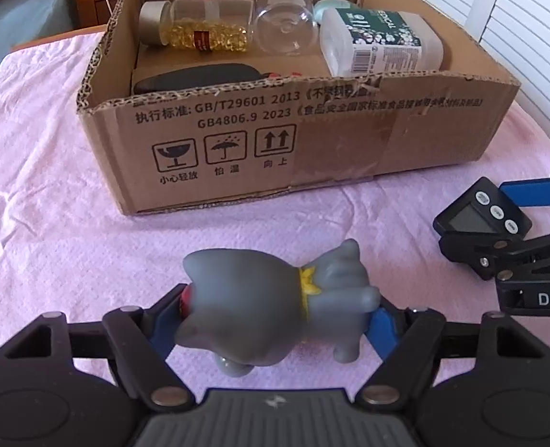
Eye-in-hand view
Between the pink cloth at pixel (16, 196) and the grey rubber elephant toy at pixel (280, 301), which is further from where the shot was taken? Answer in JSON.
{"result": "pink cloth"}
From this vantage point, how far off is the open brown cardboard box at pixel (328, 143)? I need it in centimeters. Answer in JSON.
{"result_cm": 18.0}
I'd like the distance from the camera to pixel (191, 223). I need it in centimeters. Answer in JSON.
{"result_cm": 19.0}
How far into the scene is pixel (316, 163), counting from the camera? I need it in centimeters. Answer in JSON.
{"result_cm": 19.1}
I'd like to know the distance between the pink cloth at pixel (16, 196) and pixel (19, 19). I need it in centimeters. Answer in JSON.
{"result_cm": 65.2}
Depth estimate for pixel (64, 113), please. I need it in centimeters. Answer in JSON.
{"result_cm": 23.7}
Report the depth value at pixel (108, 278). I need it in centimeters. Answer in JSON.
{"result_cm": 16.8}
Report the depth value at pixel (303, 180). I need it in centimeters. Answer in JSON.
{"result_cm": 20.1}
